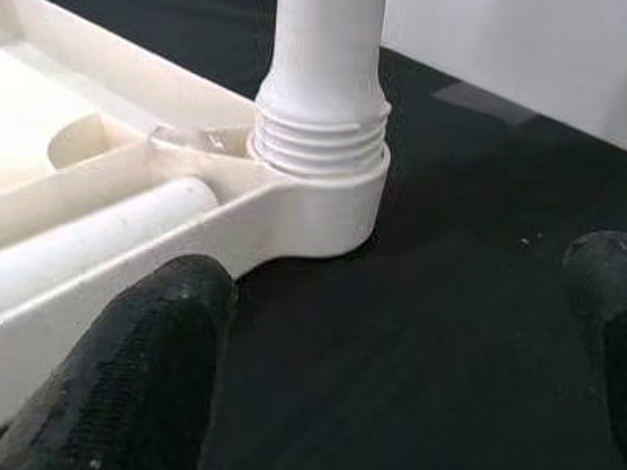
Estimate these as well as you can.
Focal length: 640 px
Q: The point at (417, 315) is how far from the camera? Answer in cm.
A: 24.8cm
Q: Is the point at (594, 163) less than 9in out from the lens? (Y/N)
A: N
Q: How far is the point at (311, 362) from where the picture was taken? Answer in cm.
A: 22.9cm
